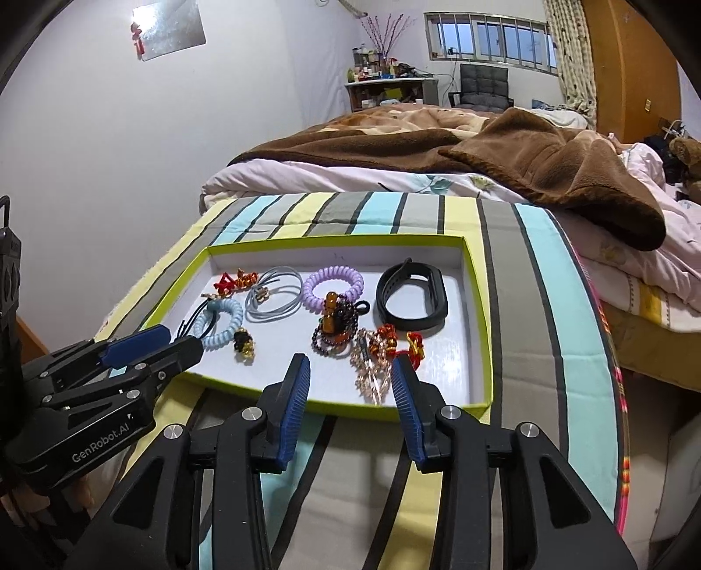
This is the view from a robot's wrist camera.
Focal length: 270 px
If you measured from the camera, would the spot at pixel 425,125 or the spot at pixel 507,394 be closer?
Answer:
The spot at pixel 507,394
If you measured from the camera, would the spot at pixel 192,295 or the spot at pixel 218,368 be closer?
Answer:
The spot at pixel 218,368
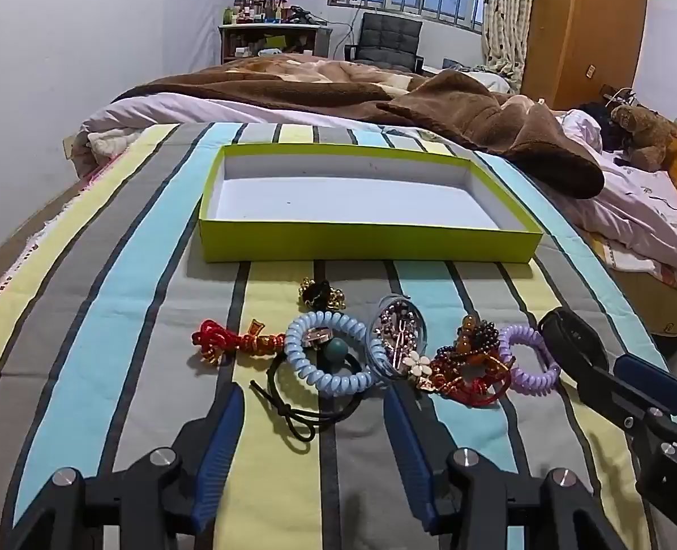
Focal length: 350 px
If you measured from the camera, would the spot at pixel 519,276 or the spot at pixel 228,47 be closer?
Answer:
The spot at pixel 519,276
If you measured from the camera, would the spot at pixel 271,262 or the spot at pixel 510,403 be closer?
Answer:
The spot at pixel 510,403
